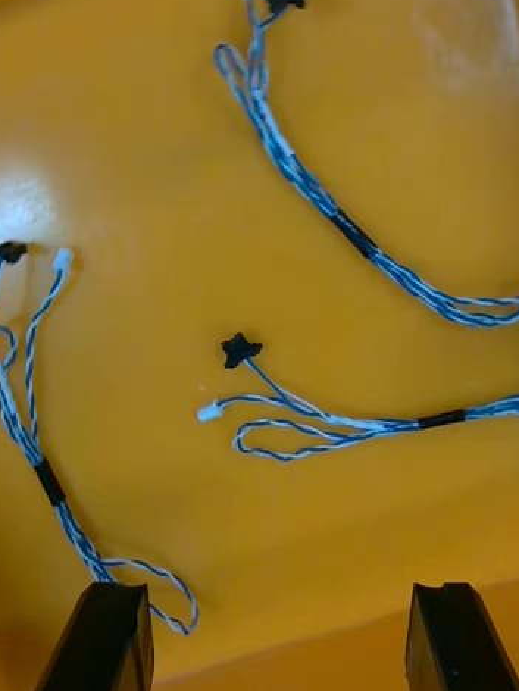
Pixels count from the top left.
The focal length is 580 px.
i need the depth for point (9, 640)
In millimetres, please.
262 mm.
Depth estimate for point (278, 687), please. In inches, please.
9.4 in.
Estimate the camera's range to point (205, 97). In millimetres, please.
188 mm.
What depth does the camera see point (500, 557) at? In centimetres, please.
23.6 cm.
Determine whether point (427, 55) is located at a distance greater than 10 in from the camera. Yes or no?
No.
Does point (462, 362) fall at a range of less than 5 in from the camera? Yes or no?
No.
